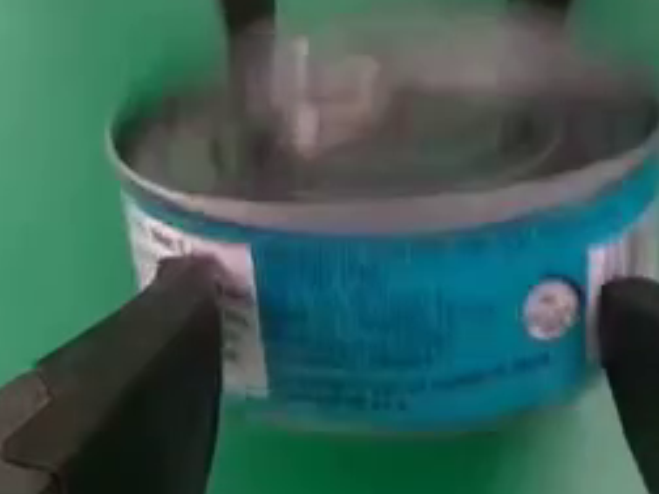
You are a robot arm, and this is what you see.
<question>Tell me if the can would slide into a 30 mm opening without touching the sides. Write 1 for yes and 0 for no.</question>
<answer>0</answer>
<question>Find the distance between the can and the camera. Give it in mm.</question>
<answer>Around 100 mm.</answer>
